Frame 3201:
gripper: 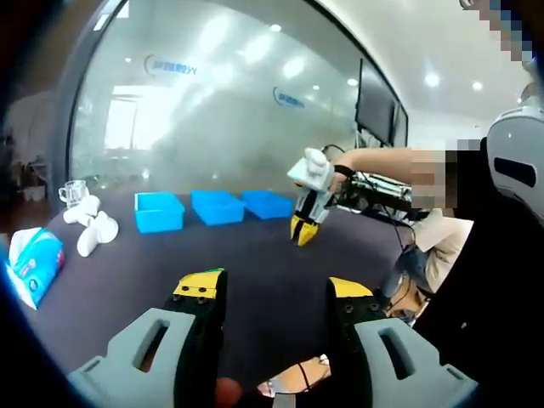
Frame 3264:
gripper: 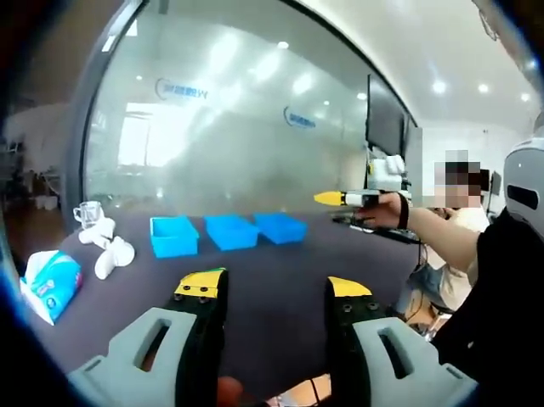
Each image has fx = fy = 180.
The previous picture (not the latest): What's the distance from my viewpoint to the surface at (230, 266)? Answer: 28.0cm
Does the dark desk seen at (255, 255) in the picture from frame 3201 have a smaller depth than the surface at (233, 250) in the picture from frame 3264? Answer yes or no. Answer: yes
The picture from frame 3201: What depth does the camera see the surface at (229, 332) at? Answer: 15.1cm
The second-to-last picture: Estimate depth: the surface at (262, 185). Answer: 94.9cm
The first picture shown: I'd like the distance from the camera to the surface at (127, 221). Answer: 33.6cm
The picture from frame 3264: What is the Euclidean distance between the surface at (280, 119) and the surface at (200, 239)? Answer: 69.8cm
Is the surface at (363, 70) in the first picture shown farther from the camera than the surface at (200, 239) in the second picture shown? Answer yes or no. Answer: yes
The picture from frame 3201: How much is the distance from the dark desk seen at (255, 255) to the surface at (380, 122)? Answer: 103.2cm
